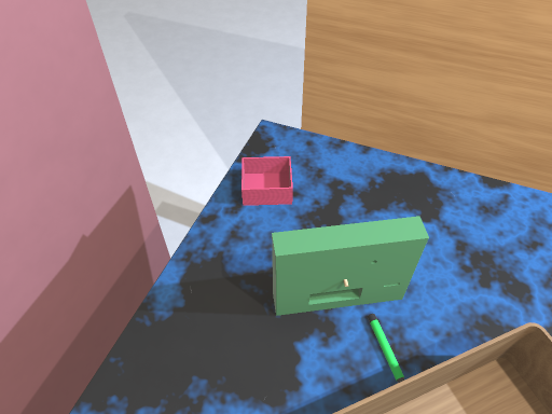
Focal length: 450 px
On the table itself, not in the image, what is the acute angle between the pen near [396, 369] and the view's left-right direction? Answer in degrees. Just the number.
74
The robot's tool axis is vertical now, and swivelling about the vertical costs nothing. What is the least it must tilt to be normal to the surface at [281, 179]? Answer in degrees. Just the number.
0
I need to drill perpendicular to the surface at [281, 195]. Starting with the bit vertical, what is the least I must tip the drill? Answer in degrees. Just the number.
90
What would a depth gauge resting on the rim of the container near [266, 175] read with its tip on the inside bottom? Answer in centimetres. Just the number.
3.0
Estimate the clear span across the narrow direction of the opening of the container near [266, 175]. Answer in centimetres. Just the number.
5.6
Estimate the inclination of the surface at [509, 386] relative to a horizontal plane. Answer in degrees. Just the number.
0
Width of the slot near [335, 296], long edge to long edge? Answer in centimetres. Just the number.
2.3
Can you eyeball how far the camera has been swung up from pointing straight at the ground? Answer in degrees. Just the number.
40
